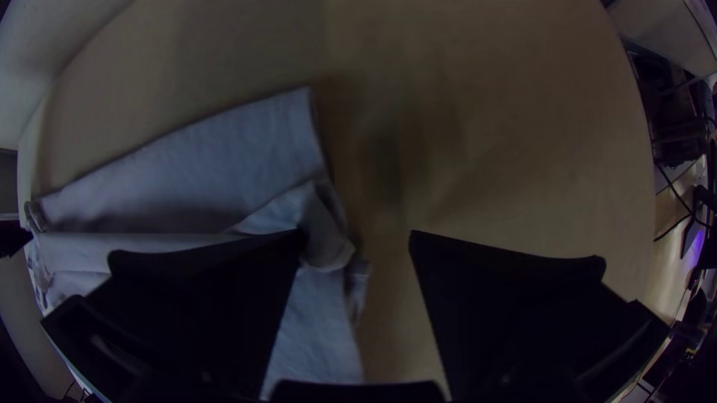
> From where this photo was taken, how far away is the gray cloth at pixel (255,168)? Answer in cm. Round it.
12 centimetres
